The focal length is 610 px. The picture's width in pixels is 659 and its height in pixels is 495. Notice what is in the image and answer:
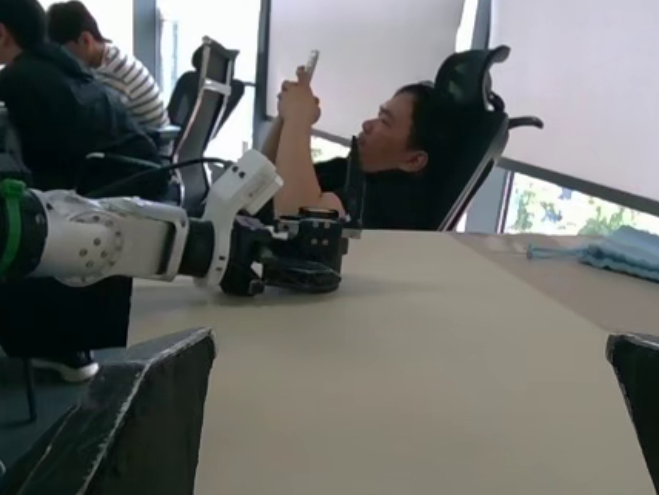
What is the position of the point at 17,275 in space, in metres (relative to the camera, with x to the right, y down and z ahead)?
(-0.208, 0.019, 0.422)

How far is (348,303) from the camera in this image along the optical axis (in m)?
0.532

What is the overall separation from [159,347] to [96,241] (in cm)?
38.4

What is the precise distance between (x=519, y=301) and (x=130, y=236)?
1.168 feet

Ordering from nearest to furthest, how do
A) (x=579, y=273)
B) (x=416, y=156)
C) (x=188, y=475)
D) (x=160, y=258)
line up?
(x=188, y=475)
(x=160, y=258)
(x=579, y=273)
(x=416, y=156)

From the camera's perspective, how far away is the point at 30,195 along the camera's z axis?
1.375 ft

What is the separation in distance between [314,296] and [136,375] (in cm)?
46.3

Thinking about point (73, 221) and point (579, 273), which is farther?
point (579, 273)

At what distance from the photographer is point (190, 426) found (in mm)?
91

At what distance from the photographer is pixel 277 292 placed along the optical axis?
21.28 inches

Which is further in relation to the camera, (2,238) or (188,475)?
(2,238)

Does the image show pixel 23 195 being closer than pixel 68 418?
No

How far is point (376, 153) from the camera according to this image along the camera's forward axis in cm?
130.5

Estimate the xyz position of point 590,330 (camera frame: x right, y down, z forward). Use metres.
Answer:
(0.231, 0.074, 0.514)

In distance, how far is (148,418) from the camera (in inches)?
2.91

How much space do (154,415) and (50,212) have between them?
38.7cm

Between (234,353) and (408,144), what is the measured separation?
3.142ft

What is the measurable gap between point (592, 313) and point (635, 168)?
727mm

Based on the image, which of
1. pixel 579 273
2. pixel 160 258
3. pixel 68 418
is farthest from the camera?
pixel 579 273

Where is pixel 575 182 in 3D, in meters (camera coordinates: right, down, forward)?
(0.543, -0.142, 1.303)

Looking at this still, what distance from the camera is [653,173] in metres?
1.112

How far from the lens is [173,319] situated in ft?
1.483

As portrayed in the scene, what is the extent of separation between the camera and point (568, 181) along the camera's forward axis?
4.349 feet
